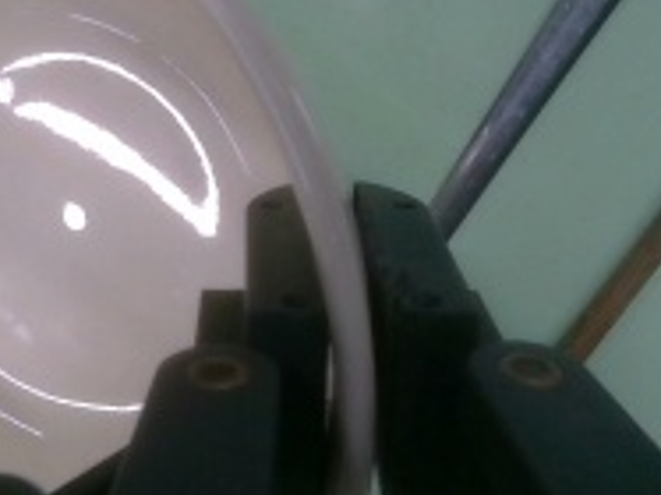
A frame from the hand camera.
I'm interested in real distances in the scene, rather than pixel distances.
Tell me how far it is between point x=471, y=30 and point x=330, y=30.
2.8 centimeters
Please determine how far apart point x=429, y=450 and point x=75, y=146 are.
10.8 centimeters
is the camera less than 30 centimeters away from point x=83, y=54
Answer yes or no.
yes
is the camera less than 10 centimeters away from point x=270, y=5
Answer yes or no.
no
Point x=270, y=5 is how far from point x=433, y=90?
3.8 centimeters
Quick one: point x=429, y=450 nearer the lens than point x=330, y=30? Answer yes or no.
yes
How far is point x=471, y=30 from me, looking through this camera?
15.4 centimeters
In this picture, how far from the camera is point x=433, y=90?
15.7 centimeters
